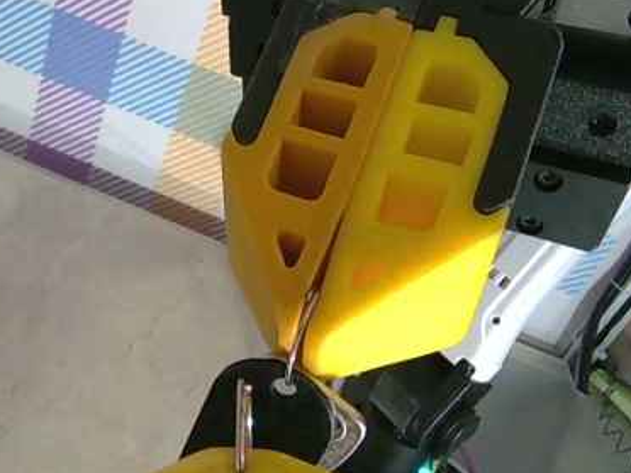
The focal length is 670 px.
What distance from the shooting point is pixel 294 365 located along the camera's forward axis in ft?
0.349

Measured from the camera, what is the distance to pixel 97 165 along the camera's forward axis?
0.837 meters

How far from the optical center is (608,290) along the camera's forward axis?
0.818m

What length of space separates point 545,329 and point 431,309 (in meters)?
0.803

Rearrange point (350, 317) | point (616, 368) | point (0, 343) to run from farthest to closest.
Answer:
point (616, 368) → point (0, 343) → point (350, 317)

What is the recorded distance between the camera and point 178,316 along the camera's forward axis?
2.113ft

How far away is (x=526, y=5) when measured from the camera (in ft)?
0.425

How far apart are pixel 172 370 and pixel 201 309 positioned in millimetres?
98

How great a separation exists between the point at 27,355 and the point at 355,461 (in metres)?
0.282

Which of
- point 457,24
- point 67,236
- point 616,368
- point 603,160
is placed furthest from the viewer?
point 616,368

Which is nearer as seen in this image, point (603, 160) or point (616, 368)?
point (603, 160)

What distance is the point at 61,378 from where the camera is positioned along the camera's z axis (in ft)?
1.719

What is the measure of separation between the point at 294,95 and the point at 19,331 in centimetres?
50.2

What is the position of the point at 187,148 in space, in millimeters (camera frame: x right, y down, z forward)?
(-159, -109, 813)

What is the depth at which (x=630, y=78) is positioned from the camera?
149mm

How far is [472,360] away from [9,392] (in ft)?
1.138

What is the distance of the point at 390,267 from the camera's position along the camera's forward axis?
0.107 meters

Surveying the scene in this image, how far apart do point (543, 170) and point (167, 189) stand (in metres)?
0.724

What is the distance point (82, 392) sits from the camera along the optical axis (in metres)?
0.521

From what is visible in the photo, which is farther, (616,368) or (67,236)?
(616,368)

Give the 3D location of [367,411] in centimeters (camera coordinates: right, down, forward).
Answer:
(3.9, 13.6, 52.8)

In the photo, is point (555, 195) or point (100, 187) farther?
point (100, 187)

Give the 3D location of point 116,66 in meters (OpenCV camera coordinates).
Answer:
(-0.238, -0.202, 0.773)
